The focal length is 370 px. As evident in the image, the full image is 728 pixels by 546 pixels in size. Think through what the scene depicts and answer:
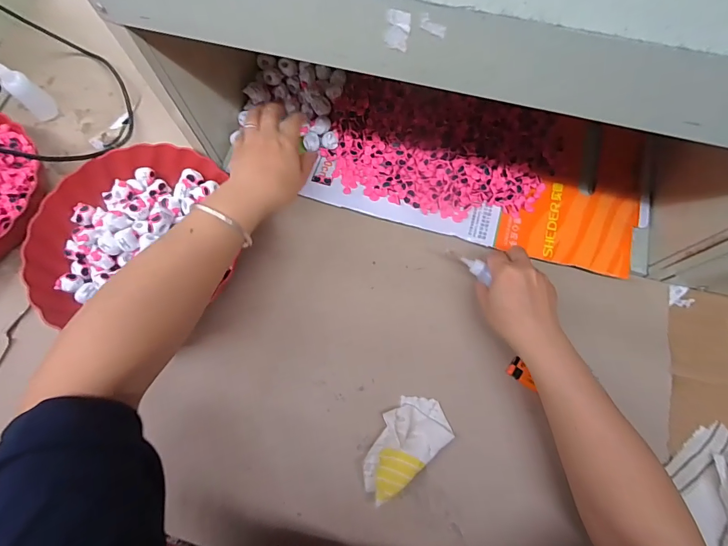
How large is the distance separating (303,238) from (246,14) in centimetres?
24.8

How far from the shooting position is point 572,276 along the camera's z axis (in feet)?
1.46

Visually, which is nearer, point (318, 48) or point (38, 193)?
point (318, 48)

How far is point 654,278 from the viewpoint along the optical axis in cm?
45.9

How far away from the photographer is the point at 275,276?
452 millimetres

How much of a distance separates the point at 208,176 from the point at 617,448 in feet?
1.72

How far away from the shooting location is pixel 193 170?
474 millimetres

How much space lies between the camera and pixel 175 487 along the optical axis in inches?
14.81

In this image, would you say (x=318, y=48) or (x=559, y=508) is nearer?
(x=318, y=48)

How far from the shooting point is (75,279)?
436mm

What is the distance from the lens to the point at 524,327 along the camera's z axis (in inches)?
14.28

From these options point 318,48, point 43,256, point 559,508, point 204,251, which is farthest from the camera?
point 43,256

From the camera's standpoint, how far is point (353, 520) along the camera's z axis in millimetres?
373

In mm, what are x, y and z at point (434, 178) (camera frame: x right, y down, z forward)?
(89, -119, 468)

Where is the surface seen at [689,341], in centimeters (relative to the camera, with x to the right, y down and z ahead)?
(37.7, 7.9, 43.0)

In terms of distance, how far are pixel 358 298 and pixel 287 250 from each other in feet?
0.35

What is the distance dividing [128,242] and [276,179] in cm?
20.1

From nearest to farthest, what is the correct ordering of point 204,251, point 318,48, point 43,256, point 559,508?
1. point 318,48
2. point 204,251
3. point 559,508
4. point 43,256

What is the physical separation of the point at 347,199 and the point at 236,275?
0.552 feet

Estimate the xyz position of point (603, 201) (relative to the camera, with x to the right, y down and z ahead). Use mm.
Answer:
(305, -91, 473)

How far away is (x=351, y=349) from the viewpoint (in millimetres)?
426

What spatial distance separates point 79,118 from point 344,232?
1.458 feet

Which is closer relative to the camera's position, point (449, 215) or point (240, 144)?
point (240, 144)
